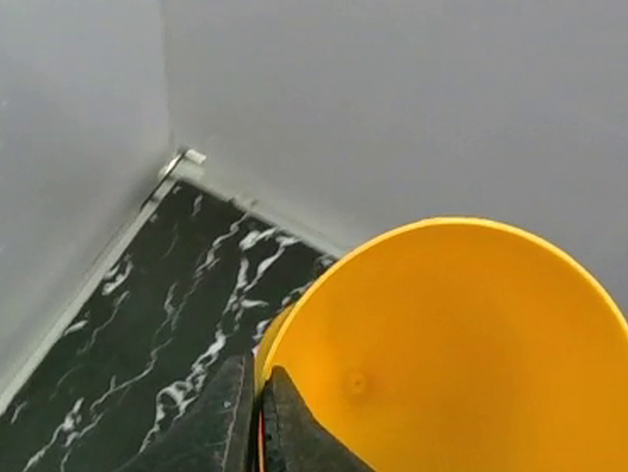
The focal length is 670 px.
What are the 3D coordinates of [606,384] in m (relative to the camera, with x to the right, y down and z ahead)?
(0.065, 0.033, 0.149)

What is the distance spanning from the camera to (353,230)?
62.7 centimetres

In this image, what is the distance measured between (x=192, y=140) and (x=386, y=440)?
19.27 inches

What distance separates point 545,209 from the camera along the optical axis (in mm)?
509

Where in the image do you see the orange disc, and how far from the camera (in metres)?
(465, 365), 0.183 metres

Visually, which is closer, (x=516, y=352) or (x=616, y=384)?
(x=616, y=384)

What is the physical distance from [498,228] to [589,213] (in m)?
0.38

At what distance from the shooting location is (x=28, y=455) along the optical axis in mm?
495

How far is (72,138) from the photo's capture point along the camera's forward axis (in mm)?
481

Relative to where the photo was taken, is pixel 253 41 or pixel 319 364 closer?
pixel 319 364

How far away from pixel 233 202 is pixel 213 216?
25mm

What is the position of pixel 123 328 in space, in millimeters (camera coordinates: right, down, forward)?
(-165, 80, 561)

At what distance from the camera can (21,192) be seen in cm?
44.9

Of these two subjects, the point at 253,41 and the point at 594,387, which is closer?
the point at 594,387

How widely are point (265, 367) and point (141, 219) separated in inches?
19.86

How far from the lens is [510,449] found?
17.1 centimetres

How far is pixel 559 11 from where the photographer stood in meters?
0.39

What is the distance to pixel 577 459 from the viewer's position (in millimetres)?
152
